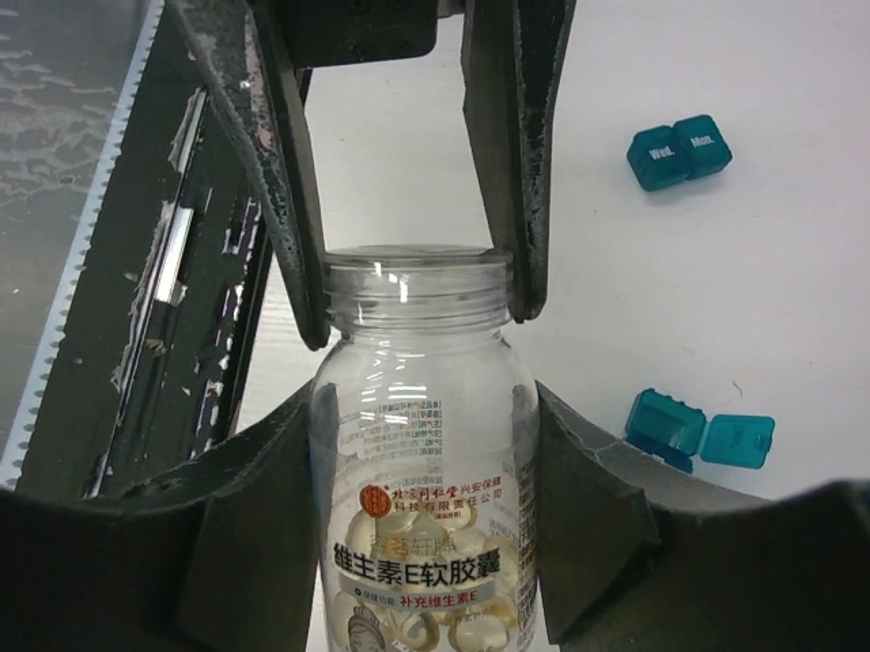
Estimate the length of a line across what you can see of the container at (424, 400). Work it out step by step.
Real size ≈ 4.6 cm
Opposite edges: (311, 448), (536, 448)
Apparent size = 536 - 311 = 225 px
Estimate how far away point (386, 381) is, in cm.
9.7
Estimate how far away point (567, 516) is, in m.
0.096
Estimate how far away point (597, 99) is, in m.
0.388
